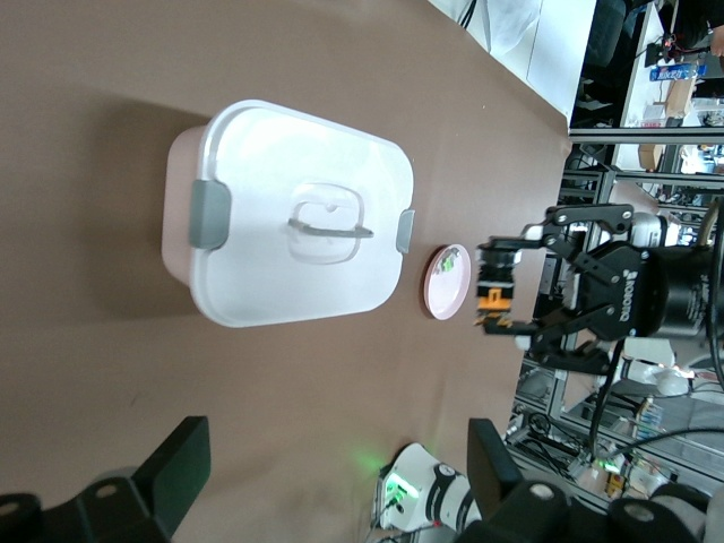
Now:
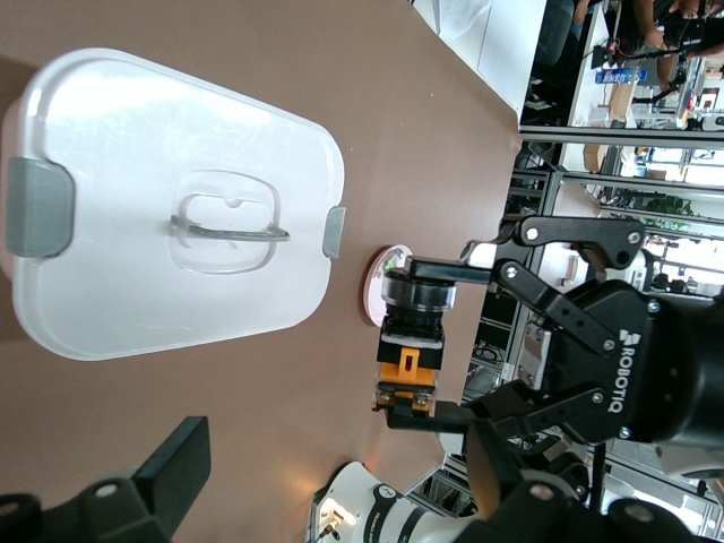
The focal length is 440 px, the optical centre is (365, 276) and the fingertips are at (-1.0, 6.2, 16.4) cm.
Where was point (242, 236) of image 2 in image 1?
[338, 234]
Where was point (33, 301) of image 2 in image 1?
[204, 281]
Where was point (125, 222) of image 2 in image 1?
[259, 223]
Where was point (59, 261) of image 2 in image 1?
[220, 252]
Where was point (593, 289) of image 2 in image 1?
[605, 247]
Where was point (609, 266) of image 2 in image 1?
[614, 233]
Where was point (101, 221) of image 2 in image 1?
[245, 223]
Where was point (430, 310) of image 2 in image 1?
[505, 266]
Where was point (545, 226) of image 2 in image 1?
[571, 213]
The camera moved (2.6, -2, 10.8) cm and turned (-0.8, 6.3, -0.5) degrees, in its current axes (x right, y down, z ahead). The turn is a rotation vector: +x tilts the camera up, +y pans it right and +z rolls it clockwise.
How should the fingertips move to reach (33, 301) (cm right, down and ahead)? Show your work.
Same point in image 1: (204, 281)
Lens distortion: small
With the camera's turn undone = (204, 281) rotated by (0.8, -6.3, 0.5) degrees = (147, 273)
Parallax in x = 147 − 33 = 114 px
Pixels from centre = 147 − 365 = -218 px
Depth = (focal length × move right − pixels from centre × move ahead) ÷ parallax = (440 × 2.6 − (-218) × 10.8) ÷ 114 = (1144 − (-2354.4)) ÷ 114 = 3498.4 ÷ 114 = 30.7 cm
Right of the camera ≈ -23.5 cm
Down from the camera ≈ 1.8 cm
Offset = (right, down, depth) − fingertips = (-23.5, 1.8, 30.7) − (-1.0, 6.2, 16.4) = (-22.5, -4.4, 14.3) cm
If I closed now, would that point be between the fingertips? no
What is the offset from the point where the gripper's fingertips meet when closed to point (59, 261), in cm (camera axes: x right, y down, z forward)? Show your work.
Same point in image 1: (220, 252)
Lens distortion: small
With the camera's turn undone = (220, 252) rotated by (0.8, -6.3, 0.5) degrees = (164, 243)
Parallax in x = 164 − 59 = 105 px
Pixels from centre = 164 − 365 = -201 px
Depth = (focal length × move right − pixels from centre × move ahead) ÷ parallax = (440 × 2.6 − (-201) × 10.8) ÷ 105 = (1144 − (-2170.8)) ÷ 105 = 3314.8 ÷ 105 = 31.6 cm
Right of the camera ≈ -22.3 cm
Down from the camera ≈ -1.1 cm
Offset = (right, down, depth) − fingertips = (-22.3, -1.1, 31.6) − (-1.0, 6.2, 16.4) = (-21.3, -7.3, 15.2) cm
If I closed now, would that point be between the fingertips? no
